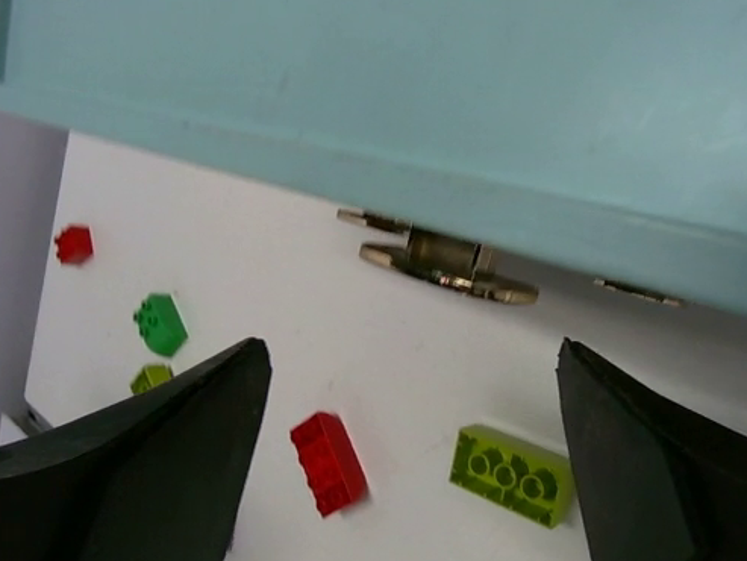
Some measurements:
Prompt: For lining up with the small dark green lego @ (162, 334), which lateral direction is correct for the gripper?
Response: left

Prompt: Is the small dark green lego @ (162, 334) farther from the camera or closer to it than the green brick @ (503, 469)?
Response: farther

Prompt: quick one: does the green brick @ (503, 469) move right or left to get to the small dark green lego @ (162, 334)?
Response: left

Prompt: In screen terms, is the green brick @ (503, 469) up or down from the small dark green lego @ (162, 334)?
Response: down

